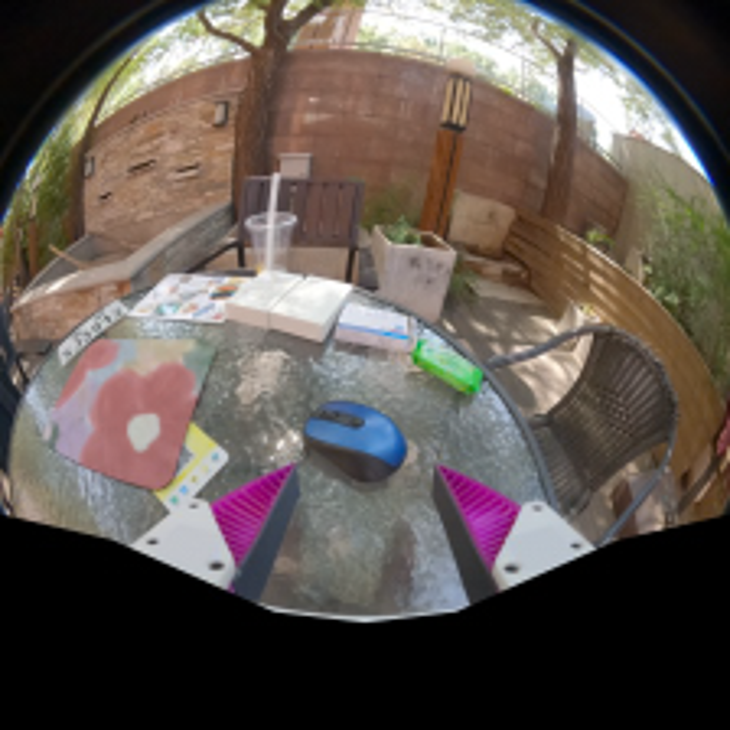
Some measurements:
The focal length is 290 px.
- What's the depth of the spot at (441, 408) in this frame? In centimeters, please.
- 30 centimeters
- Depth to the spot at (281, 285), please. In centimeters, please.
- 40 centimeters
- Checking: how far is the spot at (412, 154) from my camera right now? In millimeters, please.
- 2488 millimeters
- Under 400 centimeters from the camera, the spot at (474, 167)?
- Yes
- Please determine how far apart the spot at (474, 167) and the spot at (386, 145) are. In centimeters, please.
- 107 centimeters
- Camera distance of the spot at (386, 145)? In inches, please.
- 94 inches
